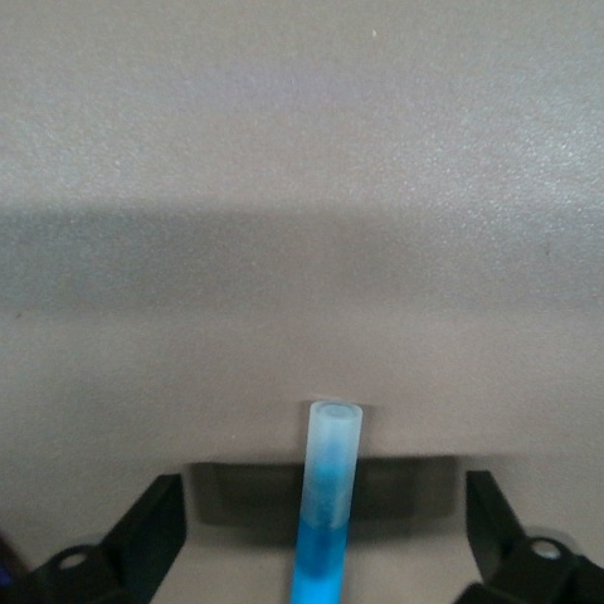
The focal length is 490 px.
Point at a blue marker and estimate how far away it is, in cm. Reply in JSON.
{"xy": [334, 433], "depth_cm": 14.5}
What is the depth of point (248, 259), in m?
0.140
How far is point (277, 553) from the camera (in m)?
0.158
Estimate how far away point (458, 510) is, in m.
0.157
